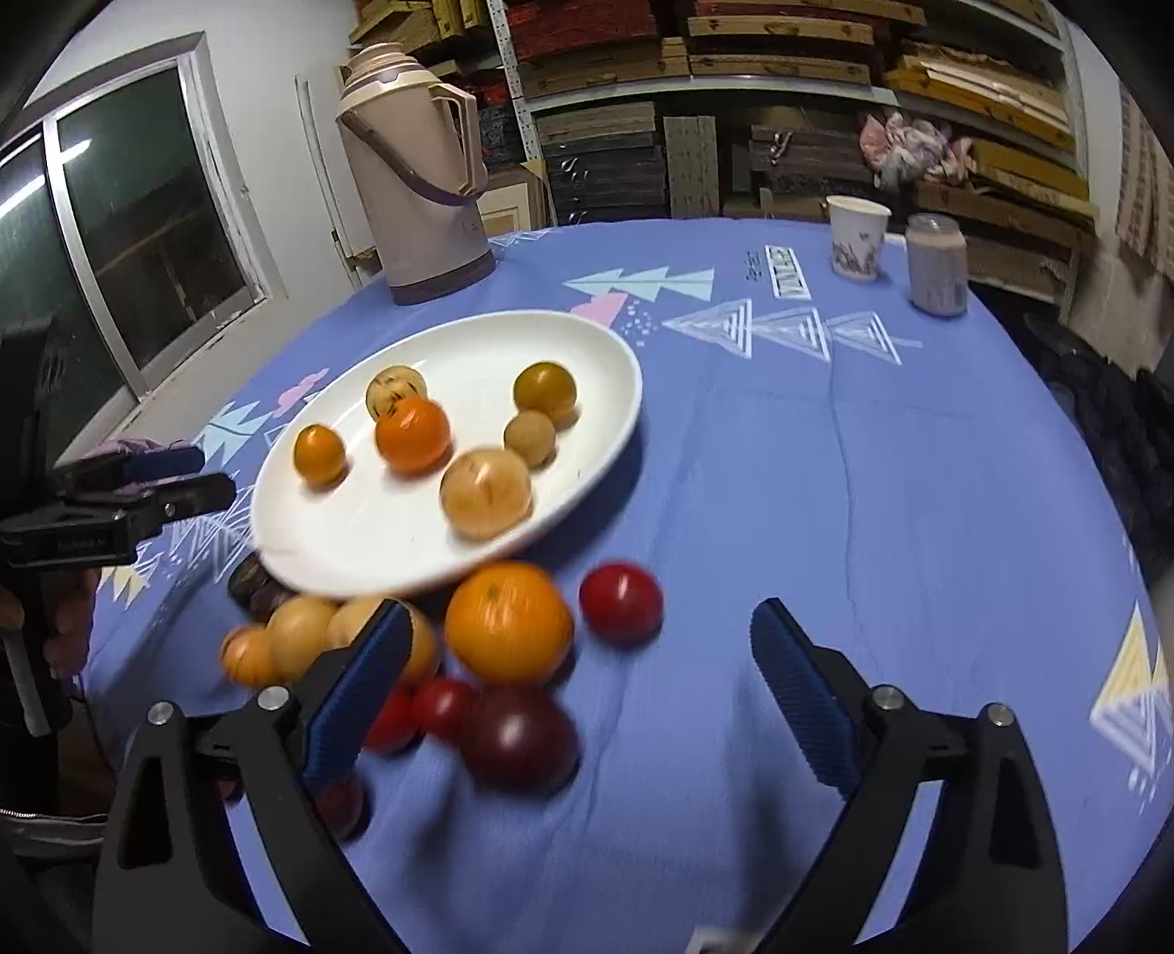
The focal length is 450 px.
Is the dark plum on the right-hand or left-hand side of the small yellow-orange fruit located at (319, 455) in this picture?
right
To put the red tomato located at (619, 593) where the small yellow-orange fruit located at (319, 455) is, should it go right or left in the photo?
left
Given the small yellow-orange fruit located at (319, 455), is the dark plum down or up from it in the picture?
down
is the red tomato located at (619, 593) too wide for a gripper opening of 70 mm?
no
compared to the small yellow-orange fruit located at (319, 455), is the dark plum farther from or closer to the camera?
closer
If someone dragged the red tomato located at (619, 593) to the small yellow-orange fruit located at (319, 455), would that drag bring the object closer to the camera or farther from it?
farther
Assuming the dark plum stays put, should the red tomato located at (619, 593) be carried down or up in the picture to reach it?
down
